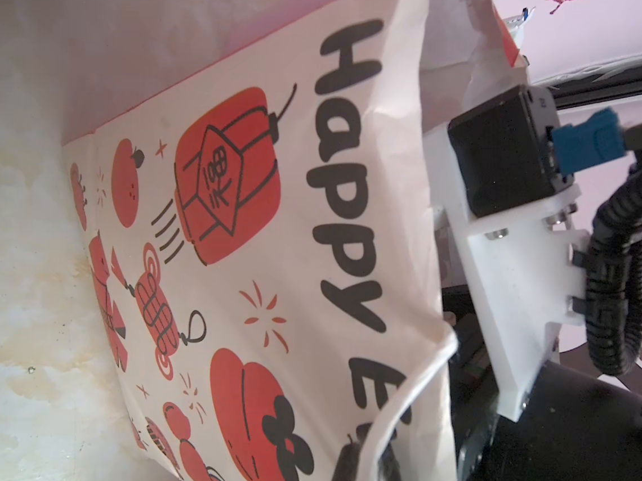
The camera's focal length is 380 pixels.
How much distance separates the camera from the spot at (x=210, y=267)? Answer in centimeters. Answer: ~13.6 centimeters
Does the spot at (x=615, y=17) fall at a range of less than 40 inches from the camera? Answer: yes
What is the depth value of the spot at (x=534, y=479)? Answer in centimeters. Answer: ~11.0 centimeters
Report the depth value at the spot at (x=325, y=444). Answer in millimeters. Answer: ~105 millimeters
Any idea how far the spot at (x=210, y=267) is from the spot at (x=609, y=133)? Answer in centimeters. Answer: ~13.0 centimeters
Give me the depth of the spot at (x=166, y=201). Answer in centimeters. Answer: ~15.4 centimeters
